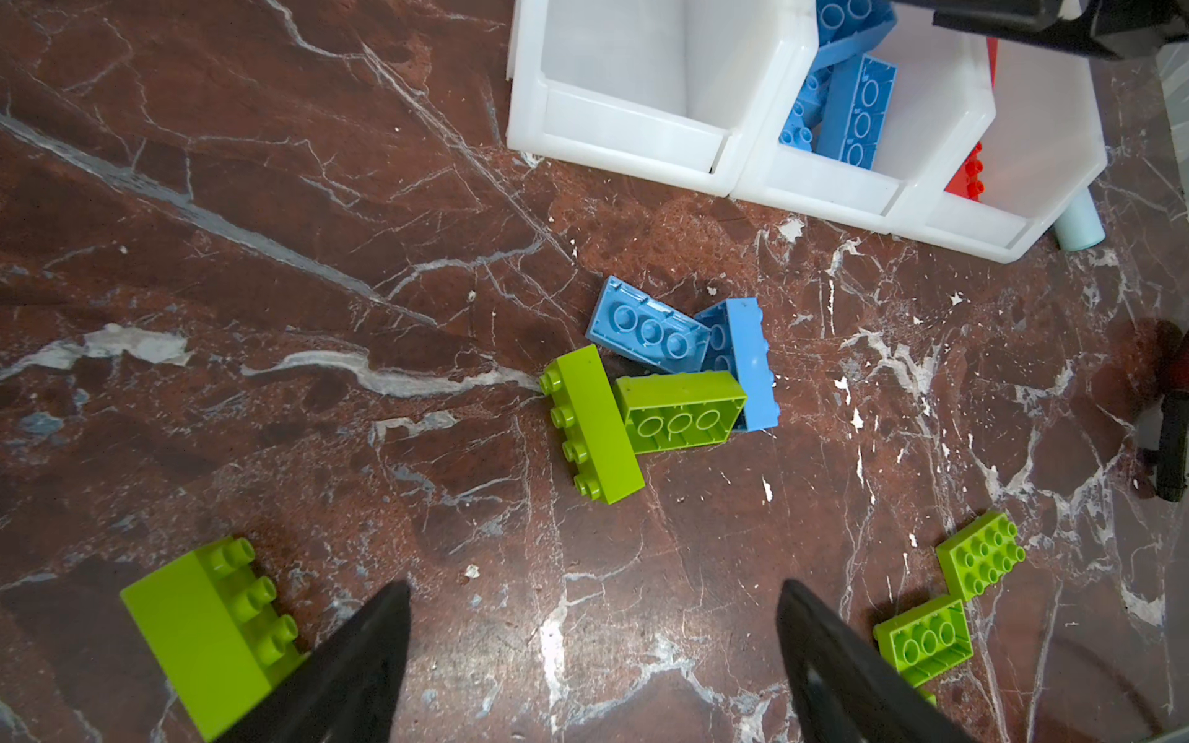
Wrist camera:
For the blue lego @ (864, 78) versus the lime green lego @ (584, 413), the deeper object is the blue lego.
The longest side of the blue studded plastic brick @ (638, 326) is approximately 6.5 cm.
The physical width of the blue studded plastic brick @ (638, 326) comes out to 3.3 cm.
